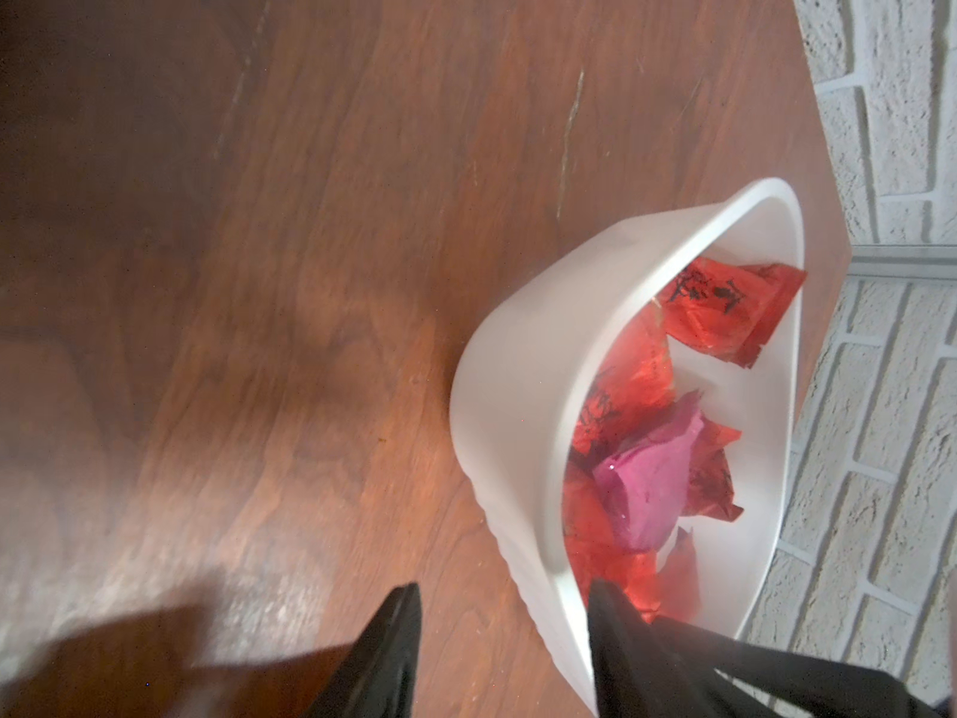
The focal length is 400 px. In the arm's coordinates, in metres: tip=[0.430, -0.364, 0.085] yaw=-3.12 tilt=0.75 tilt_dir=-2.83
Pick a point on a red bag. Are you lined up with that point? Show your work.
Red bag: pixel (630, 395)
Going straight down, the gripper lands at: (386, 483)
Offset right in the image ≈ 0.091 m
Offset up in the image ≈ 0.019 m
Image right, in the arm's axes = (cos(yaw), sin(yaw)) = (cos(-3.12), sin(-3.12)) = (-1.000, -0.022)
Image up, in the arm's axes = (-sin(yaw), cos(yaw)) = (0.022, -1.000)
Move = offset right × image right + offset up × image up = 0.091 × (-1.000, -0.022) + 0.019 × (0.022, -1.000) = (-0.091, -0.021) m
New position = tip + move = (0.430, -0.364) + (-0.091, -0.021) = (0.339, -0.385) m
Distance to move = √((-0.091)² + (-0.021)²) = 0.093 m
Lined up (within 0.02 m)? 0.093 ≥ 0.02, so no
